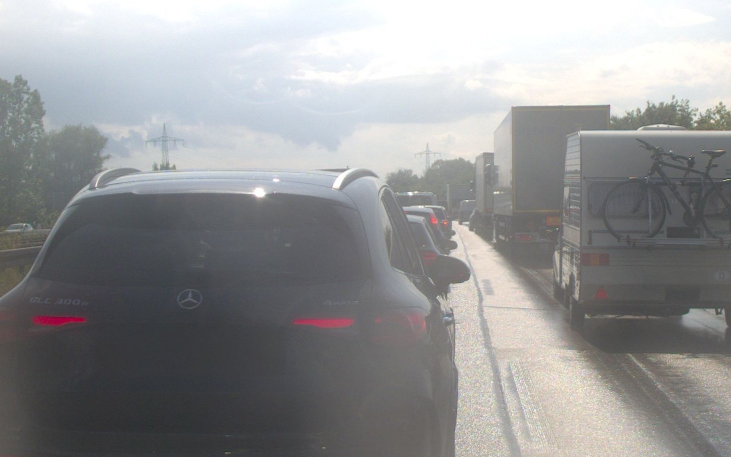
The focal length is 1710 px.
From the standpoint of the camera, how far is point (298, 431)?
581cm

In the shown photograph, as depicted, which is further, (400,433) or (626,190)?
(626,190)

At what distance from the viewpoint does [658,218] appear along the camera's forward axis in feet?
63.0

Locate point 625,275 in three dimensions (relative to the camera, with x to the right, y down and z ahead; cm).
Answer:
(292, 52, 1921)

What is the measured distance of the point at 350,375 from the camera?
5869mm

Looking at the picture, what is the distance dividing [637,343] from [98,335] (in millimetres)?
13700

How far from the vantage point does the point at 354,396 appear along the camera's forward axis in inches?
231

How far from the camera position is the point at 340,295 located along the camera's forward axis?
235 inches

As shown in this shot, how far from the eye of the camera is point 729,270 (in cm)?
1908

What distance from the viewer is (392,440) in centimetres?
581

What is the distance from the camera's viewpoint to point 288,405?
232 inches

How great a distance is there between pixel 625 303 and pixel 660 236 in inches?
33.9

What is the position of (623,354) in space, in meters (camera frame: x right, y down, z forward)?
(2.93, 1.42, 19.37)

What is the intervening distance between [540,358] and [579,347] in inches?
97.1

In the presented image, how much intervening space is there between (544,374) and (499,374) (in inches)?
16.0

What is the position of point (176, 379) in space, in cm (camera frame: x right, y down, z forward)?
(-66, 53, 597)

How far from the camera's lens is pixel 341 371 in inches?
231

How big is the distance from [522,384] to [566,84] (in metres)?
30.0

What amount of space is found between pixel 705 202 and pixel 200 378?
14.1 metres

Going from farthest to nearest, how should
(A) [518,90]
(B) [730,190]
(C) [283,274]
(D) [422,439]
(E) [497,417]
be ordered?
(A) [518,90] > (B) [730,190] > (E) [497,417] > (C) [283,274] > (D) [422,439]

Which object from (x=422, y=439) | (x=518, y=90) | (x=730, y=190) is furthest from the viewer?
(x=518, y=90)

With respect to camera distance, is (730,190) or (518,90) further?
(518,90)

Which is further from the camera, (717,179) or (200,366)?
(717,179)
